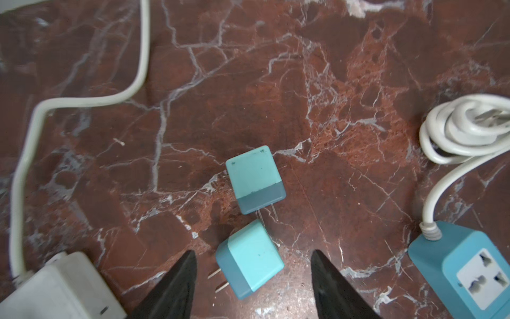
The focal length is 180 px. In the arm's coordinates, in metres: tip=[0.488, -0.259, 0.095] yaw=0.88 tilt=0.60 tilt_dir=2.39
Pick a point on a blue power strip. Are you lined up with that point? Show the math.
Blue power strip: pixel (464, 268)
Going straight down, the gripper lands at: (251, 232)
Offset right in the image ≈ 0.173 m
Offset up in the image ≈ -0.027 m
Image right, in the arm's axes = (cos(yaw), sin(yaw)) = (cos(0.88), sin(0.88)) = (0.637, 0.771)
Image up, in the arm's axes = (-sin(yaw), cos(yaw)) = (-0.771, 0.637)
Move = offset right * image right + offset up * image up = 0.173 * (0.637, 0.771) + (-0.027) * (-0.771, 0.637) = (0.131, 0.116) m
New position = tip + move = (0.488, -0.259) + (0.131, 0.116) = (0.619, -0.143) m
Distance to move = sqrt(0.131^2 + 0.116^2) = 0.175 m
Lined up (within 0.02 m)? 0.175 >= 0.02, so no
